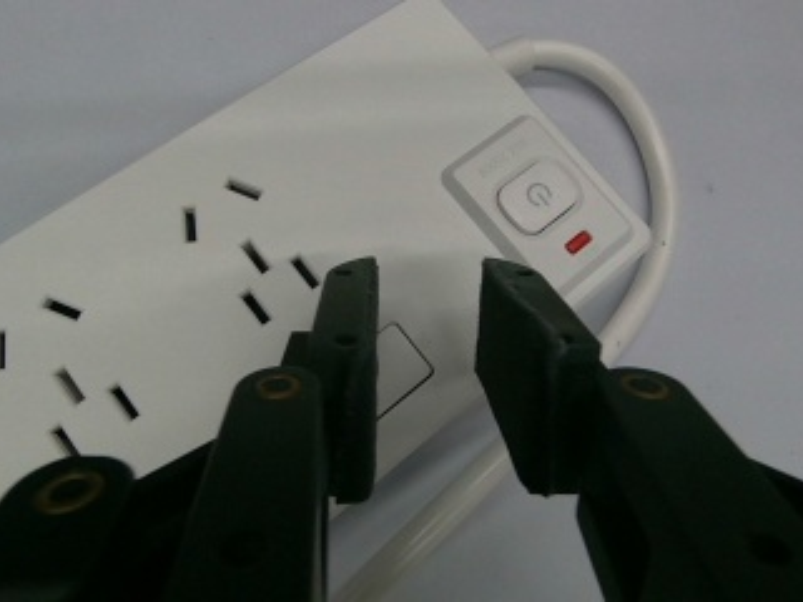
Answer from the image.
Query: How far off is the red-marked switch @ column 580, row 239 from whoever took this picture? Answer in cm. Round it. Number only.
Result: 12
Query: What's the 3D distance the white switch button @ column 540, row 194 to the power strip @ column 76, row 349? Answer in cm. Round it. Number only.
Result: 10
Query: Estimate how far from the lens the white switch button @ column 540, row 194 is. Answer in cm. Round it. Number only.
Result: 12
